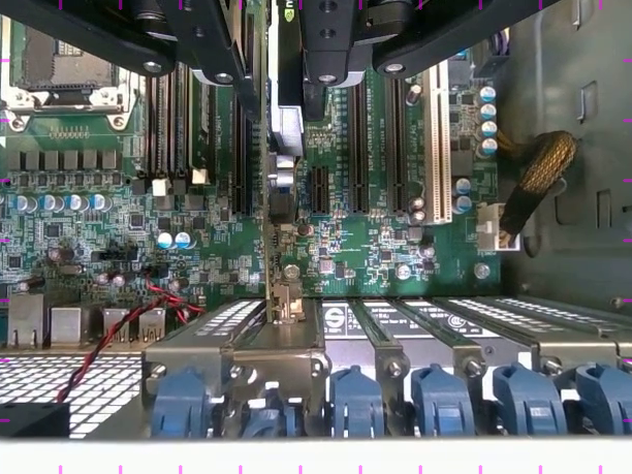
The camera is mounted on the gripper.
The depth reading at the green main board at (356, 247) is 21.5cm.
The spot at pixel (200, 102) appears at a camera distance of 21.8cm.
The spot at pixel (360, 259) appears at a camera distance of 21.5cm.
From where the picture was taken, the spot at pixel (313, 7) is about 7.4cm away.
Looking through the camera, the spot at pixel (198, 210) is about 21.6cm away.
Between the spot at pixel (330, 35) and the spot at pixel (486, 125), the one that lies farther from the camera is the spot at pixel (486, 125).
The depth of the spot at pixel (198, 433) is 8.9cm.
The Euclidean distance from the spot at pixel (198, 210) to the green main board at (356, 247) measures 8.6cm.
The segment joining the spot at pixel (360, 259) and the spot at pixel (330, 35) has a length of 14.2cm.
